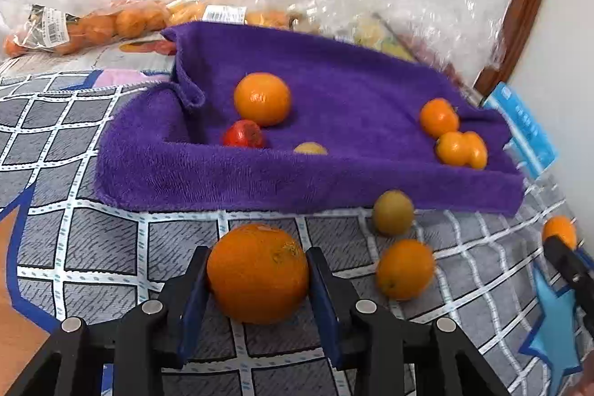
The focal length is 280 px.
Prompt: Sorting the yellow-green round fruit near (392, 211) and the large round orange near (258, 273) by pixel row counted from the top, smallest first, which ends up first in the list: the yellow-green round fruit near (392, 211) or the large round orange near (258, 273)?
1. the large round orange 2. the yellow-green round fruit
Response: 2. the yellow-green round fruit

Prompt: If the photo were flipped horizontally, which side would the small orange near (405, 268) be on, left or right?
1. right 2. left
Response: 2. left

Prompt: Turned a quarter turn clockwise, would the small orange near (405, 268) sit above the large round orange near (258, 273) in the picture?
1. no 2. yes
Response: 1. no

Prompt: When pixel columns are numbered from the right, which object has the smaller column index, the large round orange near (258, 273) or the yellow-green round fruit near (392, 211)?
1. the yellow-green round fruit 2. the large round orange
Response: 1. the yellow-green round fruit

